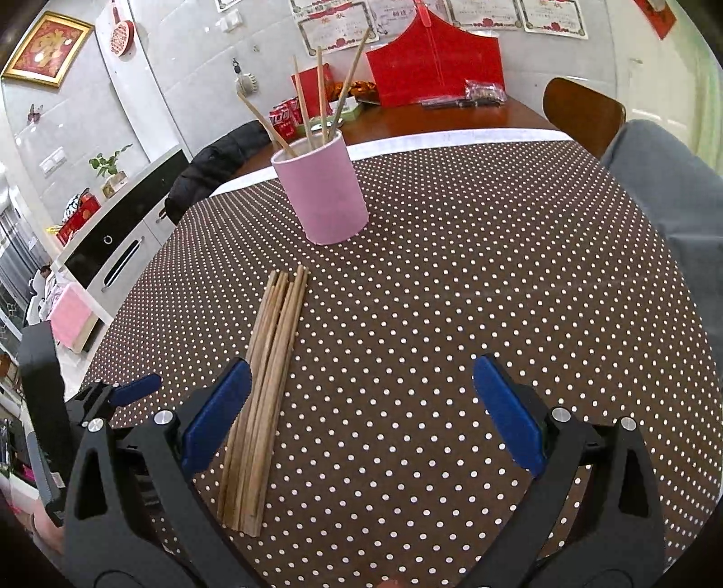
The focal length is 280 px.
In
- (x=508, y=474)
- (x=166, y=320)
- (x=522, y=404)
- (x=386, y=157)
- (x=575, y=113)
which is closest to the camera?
(x=522, y=404)

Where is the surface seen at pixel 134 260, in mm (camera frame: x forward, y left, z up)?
(926, 1013, 79)

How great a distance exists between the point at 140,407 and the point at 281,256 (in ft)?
0.843

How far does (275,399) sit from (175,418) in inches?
5.63

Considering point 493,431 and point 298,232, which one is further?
point 298,232

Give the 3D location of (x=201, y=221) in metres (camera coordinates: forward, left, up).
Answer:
(0.501, 0.336, 0.118)

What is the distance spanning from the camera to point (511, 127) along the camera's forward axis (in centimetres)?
44.4

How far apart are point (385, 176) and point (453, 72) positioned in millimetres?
569

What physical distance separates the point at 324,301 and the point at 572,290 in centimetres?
22.3

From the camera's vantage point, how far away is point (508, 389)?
0.266ft

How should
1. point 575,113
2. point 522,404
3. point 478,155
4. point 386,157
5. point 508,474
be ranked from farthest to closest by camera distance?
point 575,113
point 386,157
point 478,155
point 508,474
point 522,404

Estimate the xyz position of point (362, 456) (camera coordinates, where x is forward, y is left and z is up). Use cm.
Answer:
(15.3, 0.1, -11.3)

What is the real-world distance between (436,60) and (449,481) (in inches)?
36.08

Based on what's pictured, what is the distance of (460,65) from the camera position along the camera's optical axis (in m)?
0.608

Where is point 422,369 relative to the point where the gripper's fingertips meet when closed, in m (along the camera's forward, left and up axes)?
(0.056, -0.040, -0.027)

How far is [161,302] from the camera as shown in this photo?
34.2 cm

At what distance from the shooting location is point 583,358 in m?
0.146

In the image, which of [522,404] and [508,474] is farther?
[508,474]

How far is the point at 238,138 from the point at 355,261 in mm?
806

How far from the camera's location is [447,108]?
0.628 metres

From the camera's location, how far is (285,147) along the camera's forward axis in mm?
286

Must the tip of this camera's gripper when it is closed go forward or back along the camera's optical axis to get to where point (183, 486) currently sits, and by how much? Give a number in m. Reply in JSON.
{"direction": "back", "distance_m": 0.090}

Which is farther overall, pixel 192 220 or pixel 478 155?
pixel 192 220

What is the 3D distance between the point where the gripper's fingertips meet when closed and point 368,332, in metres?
0.091

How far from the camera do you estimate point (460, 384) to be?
169 mm

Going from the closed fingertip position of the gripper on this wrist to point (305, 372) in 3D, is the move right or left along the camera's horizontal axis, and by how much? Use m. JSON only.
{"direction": "left", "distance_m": 0.047}

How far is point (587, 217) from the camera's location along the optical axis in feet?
0.751
